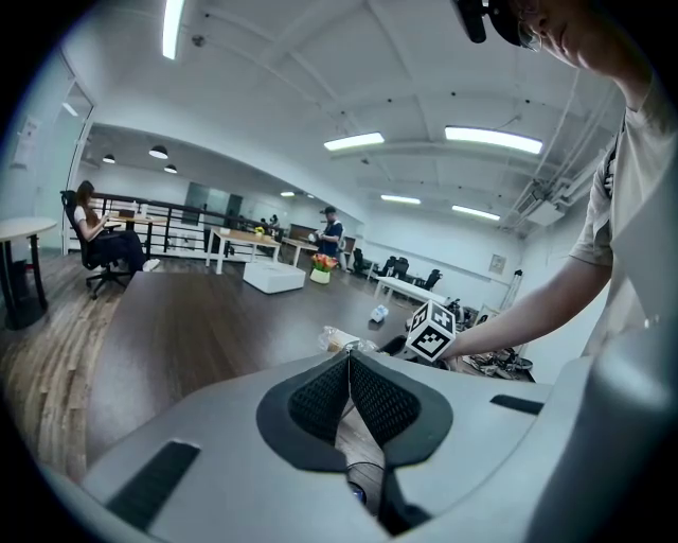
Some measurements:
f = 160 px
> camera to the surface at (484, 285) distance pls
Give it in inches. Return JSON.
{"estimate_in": 166.8}
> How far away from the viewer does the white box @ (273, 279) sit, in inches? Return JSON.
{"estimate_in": 26.2}
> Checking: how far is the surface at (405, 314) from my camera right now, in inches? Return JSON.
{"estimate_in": 36.1}
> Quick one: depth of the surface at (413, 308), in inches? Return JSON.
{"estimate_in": 155.8}
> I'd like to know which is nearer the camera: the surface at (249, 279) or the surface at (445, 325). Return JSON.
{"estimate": "surface at (445, 325)"}
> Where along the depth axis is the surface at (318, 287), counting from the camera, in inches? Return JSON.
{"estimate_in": 37.8}
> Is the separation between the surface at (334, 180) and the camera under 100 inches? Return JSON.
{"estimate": false}
